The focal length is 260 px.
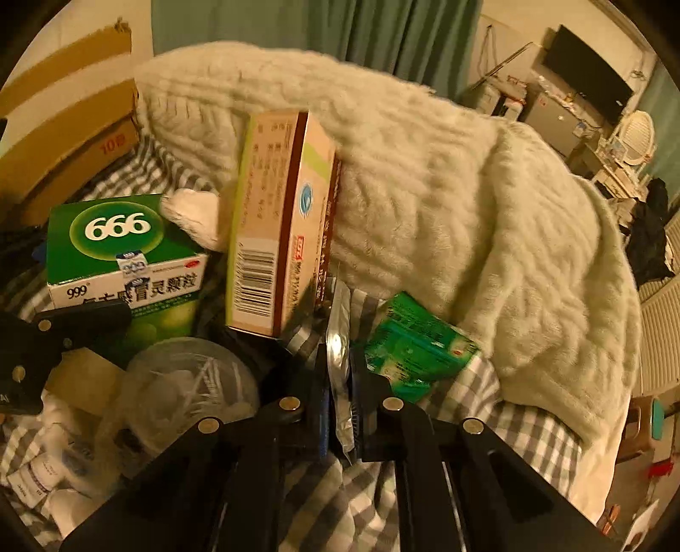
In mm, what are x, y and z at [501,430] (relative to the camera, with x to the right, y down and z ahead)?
(111, 101, 135)

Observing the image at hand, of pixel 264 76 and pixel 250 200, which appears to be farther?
pixel 264 76

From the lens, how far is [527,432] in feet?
0.41

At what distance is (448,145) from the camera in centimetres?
15.5

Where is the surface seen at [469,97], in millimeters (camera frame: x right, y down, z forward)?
(885, -1280, 1283)

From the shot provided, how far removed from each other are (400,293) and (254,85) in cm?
19.9

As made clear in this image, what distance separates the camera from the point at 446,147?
155 mm

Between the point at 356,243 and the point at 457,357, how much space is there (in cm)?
9.3

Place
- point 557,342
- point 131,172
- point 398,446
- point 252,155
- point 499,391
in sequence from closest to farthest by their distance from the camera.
point 398,446, point 252,155, point 557,342, point 499,391, point 131,172

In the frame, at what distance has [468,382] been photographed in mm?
129

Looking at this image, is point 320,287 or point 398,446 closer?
point 398,446

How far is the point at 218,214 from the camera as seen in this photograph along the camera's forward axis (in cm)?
11.7

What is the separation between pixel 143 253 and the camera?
0.317 feet

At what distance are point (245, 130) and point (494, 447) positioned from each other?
23.2 centimetres

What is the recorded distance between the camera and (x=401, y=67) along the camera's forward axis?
1407 millimetres

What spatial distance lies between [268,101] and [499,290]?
208 mm

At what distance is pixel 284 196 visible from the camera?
0.10 metres

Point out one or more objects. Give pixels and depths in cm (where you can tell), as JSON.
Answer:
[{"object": "green packet", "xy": [417, 344], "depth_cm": 13.9}, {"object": "beige carton", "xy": [280, 221], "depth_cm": 10.5}, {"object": "tissue", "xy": [196, 216], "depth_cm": 11.0}, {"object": "clear round plastic tub", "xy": [191, 382]}, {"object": "green box", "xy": [123, 251]}, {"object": "thin silver foil sheet", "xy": [338, 339]}]
